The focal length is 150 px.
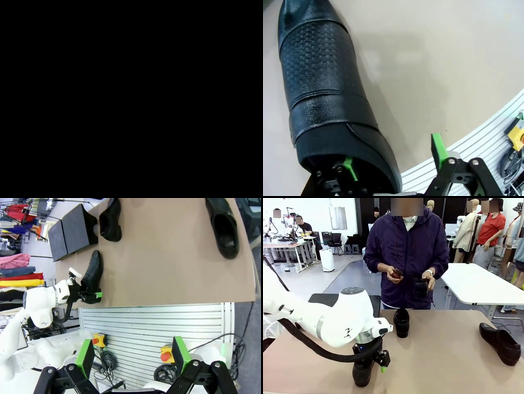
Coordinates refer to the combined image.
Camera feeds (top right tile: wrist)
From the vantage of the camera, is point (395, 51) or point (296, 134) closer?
point (296, 134)

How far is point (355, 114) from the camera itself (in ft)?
0.32

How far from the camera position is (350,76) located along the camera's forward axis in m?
0.11

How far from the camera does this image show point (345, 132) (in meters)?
0.09

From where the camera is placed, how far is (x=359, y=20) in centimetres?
14.8

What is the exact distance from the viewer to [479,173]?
0.254ft

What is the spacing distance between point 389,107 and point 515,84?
0.716 feet

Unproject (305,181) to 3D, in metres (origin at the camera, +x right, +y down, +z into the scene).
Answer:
(-0.162, 0.147, 0.206)

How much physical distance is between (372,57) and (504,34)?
20.0 cm

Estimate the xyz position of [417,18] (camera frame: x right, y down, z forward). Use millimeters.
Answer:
(27, -96, 153)

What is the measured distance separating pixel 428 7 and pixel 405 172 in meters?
0.39

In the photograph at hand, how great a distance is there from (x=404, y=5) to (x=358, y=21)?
0.183 ft

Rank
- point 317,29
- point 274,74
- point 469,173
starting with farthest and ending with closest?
point 274,74 > point 317,29 > point 469,173

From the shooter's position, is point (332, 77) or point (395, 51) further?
point (395, 51)

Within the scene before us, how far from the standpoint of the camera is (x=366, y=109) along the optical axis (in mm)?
107

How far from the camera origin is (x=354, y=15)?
5.72 inches

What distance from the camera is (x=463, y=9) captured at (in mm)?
152

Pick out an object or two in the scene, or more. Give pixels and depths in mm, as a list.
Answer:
- glossy shoe (324, 94): 94 mm
